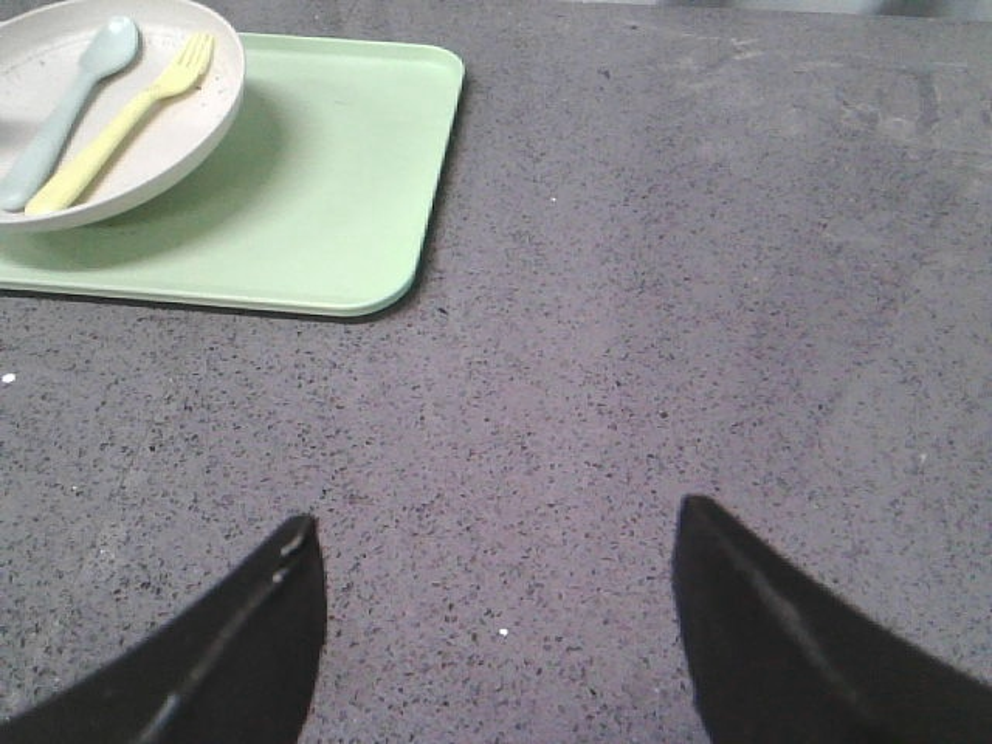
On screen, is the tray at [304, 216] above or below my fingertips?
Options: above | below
above

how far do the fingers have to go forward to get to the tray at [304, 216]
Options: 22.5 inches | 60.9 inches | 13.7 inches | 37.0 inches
13.7 inches

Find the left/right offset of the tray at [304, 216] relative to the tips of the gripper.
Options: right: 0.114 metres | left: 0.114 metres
left: 0.114 metres

